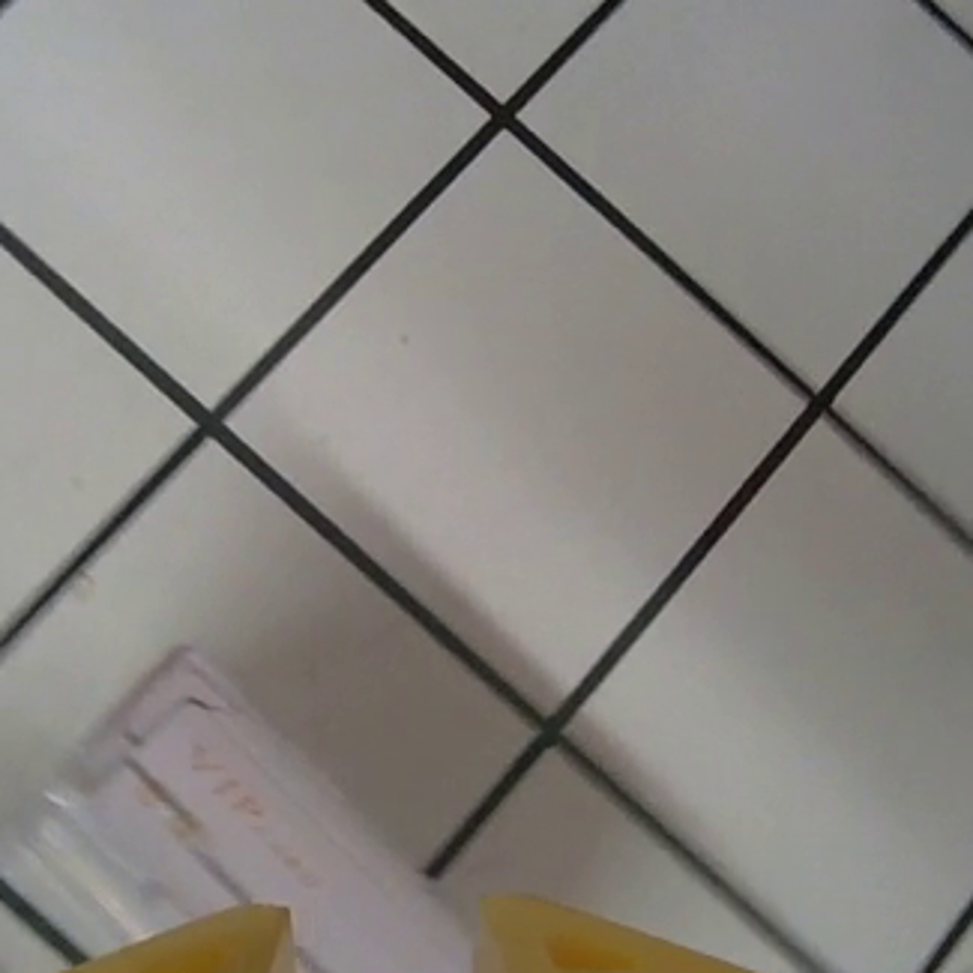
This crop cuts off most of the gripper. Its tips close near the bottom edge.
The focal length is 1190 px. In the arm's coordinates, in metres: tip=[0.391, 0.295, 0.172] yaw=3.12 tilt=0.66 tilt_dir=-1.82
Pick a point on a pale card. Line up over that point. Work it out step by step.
Pale card: pixel (273, 845)
Spot straight below the gripper: (273, 848)
Gap right in the image ≈ 0.001 m
Gap up in the image ≈ 0.000 m
Image right, in the arm's axes = (cos(yaw), sin(yaw)) = (cos(3.12), sin(3.12)) = (-1.000, 0.022)
Image up, in the arm's axes = (-sin(yaw), cos(yaw)) = (-0.022, -1.000)
Move = gap right · image right + gap up · image up = 0.001 · (-1.000, 0.022) + 0.000 · (-0.022, -1.000) = (-0.001, 0.000) m
New position = tip + move = (0.391, 0.295) + (-0.001, 0.000) = (0.390, 0.295) m
Distance to move = √((-0.001)² + 0.000²) = 0.001 m
Lined up to begin with (within 0.02 m)? 0.001 < 0.02, so yes
